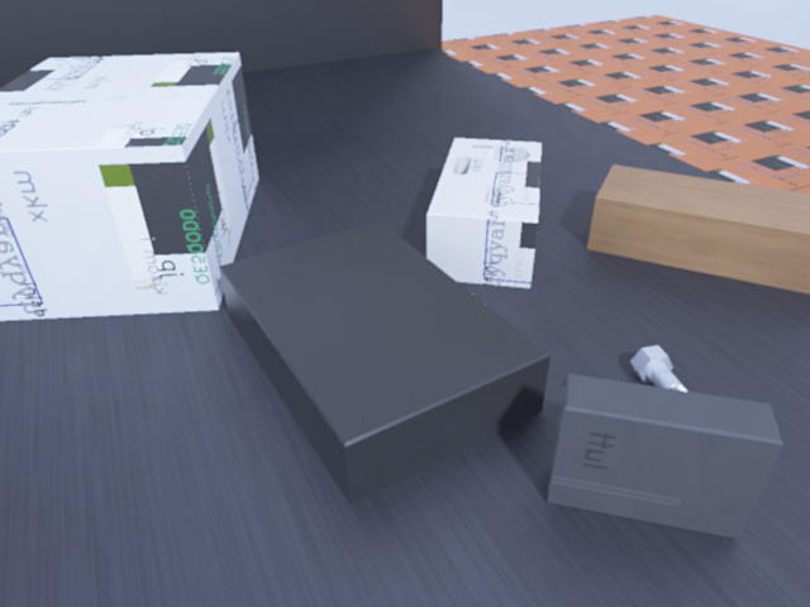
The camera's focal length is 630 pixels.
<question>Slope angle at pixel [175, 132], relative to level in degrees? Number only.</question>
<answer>0</answer>
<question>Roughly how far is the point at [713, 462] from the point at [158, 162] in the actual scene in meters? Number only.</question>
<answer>0.224</answer>
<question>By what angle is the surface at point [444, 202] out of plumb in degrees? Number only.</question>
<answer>90</answer>
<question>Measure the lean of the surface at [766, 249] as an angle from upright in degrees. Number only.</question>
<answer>0</answer>
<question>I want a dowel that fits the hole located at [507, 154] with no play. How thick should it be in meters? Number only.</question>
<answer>0.025</answer>
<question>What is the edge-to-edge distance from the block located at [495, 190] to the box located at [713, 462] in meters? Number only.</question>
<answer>0.111</answer>
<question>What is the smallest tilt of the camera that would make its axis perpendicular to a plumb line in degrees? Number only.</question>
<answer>35</answer>
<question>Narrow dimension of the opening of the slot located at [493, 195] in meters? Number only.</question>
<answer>0.007</answer>
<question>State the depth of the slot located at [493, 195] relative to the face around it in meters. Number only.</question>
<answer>0.004</answer>
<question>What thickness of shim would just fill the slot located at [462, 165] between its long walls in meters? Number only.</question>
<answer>0.008</answer>
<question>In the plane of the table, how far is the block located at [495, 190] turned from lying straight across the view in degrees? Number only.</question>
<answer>79</answer>
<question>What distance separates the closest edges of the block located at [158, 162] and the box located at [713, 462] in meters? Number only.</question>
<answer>0.167</answer>
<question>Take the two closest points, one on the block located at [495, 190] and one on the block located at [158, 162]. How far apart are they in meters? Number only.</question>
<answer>0.099</answer>
